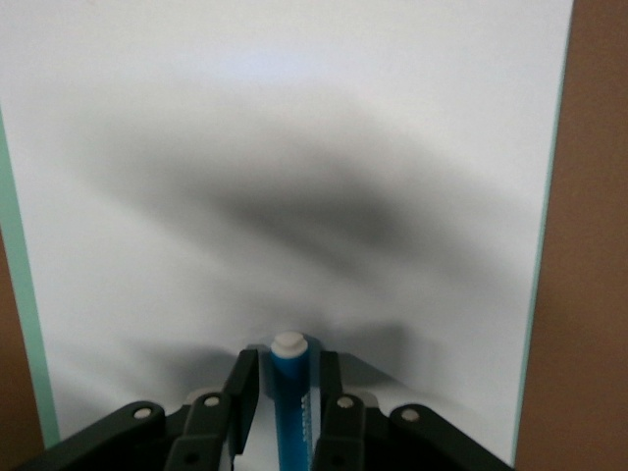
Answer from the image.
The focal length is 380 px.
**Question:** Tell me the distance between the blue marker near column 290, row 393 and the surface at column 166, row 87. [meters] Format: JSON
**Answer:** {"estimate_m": 0.130}

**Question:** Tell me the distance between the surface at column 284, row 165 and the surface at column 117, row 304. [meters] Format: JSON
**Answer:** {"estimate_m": 0.095}

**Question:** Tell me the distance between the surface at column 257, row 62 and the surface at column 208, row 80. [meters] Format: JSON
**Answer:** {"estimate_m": 0.020}

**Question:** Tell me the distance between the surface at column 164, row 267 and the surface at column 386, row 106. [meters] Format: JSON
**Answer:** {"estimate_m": 0.110}

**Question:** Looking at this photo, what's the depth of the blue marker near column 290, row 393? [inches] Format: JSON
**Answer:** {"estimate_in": 6.1}

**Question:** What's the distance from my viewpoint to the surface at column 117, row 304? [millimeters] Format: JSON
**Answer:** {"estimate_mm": 164}

